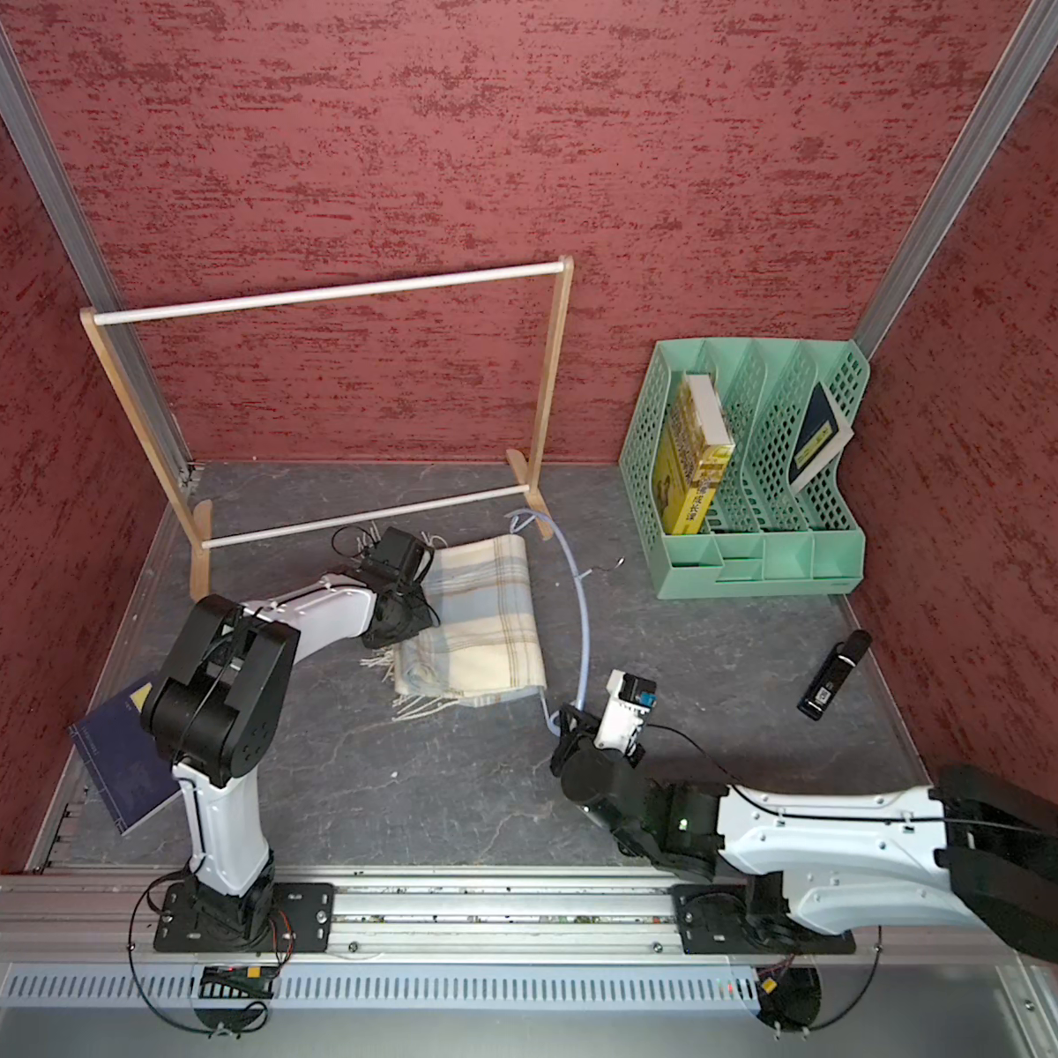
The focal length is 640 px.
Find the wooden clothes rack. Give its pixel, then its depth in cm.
(204, 545), 108.7 cm
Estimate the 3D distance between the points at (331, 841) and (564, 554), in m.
0.491
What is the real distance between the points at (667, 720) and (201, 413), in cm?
95.3
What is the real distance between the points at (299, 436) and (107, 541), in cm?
38.1
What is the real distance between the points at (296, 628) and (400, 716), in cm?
40.5
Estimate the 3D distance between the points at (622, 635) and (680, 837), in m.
0.428
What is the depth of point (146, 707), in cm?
51.6
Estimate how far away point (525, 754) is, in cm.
88.2
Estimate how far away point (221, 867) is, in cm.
60.9
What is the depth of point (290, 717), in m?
0.914
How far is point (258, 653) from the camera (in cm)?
51.6
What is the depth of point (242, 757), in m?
0.509
